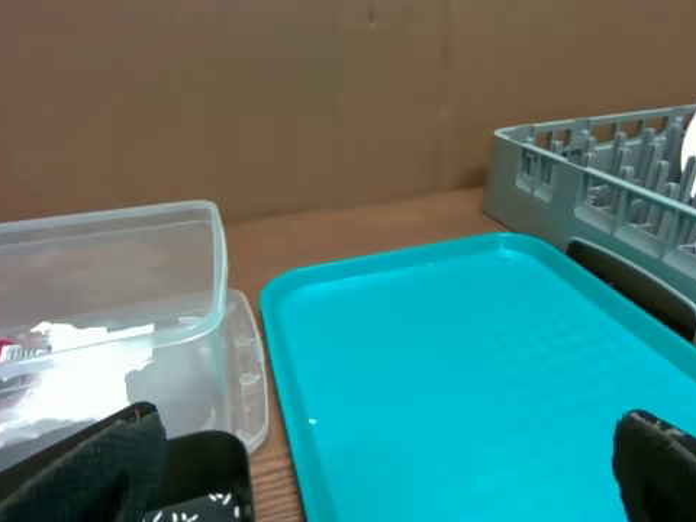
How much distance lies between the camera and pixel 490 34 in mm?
584

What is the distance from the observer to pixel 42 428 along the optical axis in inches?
11.18

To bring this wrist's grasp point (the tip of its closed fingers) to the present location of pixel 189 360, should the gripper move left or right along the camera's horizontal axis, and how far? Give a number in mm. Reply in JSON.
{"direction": "left", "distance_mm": 89}

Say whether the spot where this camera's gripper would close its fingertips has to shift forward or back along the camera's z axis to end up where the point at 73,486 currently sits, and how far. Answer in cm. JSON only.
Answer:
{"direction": "back", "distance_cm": 2.2}

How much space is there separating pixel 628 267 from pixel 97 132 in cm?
55.5

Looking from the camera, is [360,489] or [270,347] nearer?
[360,489]

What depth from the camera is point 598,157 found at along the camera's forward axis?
2.017 ft

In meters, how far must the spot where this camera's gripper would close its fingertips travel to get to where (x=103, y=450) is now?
0.05

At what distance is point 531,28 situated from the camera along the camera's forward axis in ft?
1.95

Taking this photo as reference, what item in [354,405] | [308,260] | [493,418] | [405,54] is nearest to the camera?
[493,418]

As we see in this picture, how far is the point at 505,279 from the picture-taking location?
0.45 metres

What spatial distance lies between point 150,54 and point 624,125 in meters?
0.63

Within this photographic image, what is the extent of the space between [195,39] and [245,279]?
25.9 centimetres

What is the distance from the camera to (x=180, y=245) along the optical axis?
0.40m

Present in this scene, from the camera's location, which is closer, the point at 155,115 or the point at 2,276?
the point at 2,276

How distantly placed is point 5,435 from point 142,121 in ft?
1.18

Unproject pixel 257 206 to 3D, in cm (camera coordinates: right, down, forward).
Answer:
(-11.3, -6.9, 61.2)

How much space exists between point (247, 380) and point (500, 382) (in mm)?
185

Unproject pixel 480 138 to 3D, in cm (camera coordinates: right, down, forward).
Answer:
(18.6, -17.1, 64.5)

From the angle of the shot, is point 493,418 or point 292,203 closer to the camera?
point 493,418

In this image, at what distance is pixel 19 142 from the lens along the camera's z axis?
519 millimetres

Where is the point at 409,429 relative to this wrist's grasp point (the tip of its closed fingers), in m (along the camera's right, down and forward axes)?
(0.033, 0.077, 0.211)

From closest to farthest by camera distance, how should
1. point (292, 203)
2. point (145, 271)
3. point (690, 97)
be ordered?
1. point (145, 271)
2. point (292, 203)
3. point (690, 97)

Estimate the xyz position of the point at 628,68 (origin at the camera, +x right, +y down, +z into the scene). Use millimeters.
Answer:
(414, -284, 655)

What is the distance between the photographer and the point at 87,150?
53.7 cm

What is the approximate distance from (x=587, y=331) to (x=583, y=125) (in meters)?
0.36

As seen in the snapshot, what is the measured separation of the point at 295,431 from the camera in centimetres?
29.8
